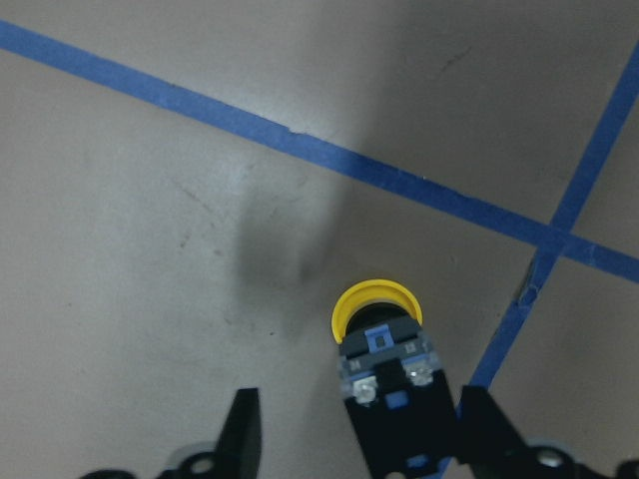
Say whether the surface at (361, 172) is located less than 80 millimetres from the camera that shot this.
No.
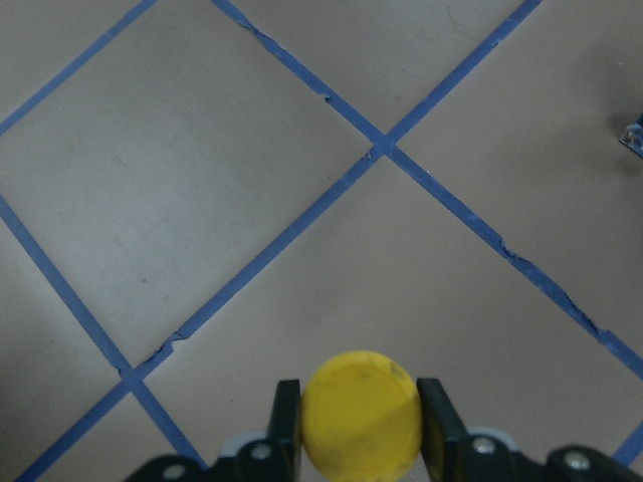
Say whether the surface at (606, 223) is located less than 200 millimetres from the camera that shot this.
No.
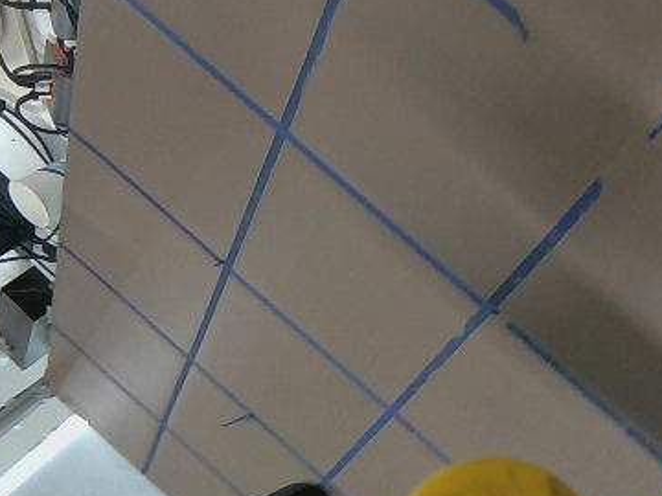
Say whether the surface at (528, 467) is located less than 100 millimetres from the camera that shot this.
No.
